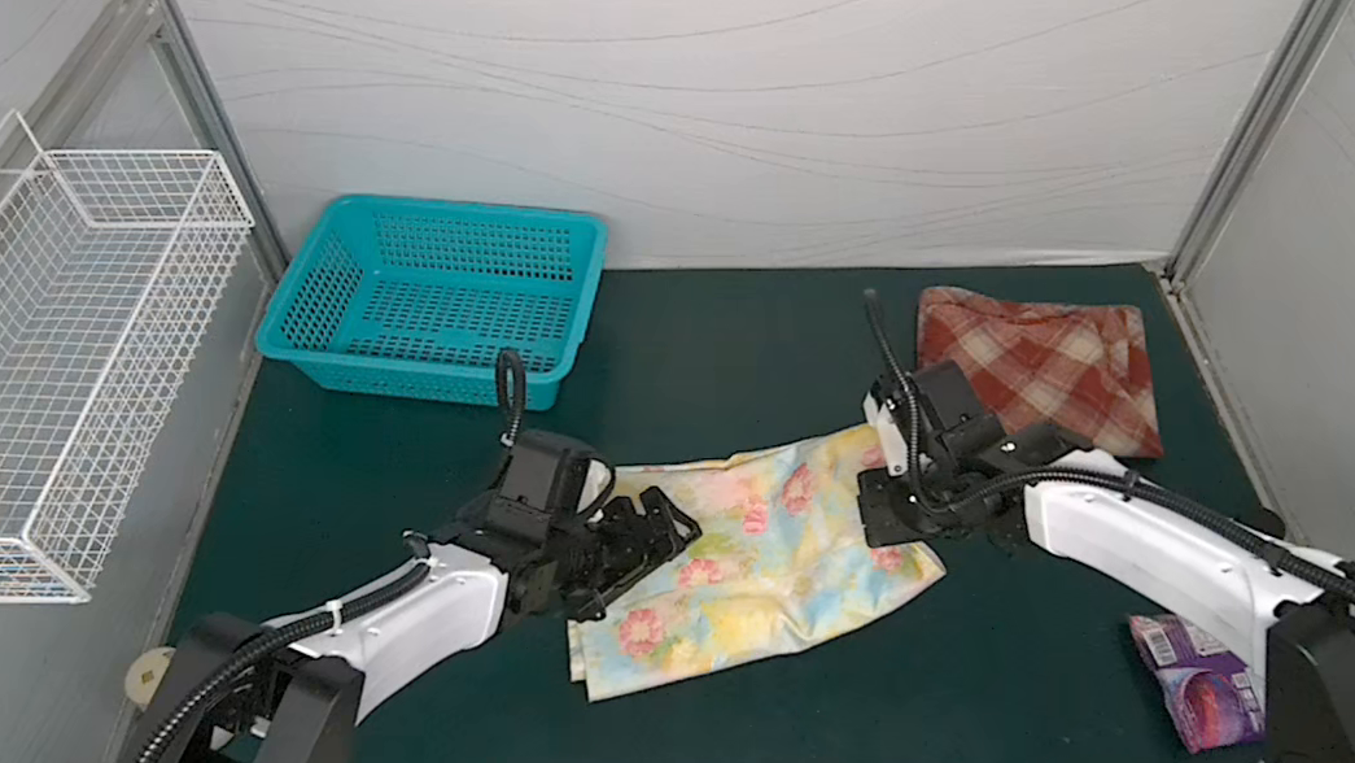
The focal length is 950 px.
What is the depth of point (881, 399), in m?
0.736
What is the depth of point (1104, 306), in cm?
116.2
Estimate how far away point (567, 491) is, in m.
0.742
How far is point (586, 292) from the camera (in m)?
1.079
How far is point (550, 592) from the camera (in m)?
0.721
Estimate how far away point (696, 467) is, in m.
1.026
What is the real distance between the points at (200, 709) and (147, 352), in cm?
32.6
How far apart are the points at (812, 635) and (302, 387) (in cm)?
64.3
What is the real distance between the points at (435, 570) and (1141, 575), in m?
0.428
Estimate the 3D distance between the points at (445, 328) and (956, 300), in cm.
63.6
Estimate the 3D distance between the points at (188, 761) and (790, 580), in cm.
58.9
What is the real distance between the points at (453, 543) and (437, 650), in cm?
8.8
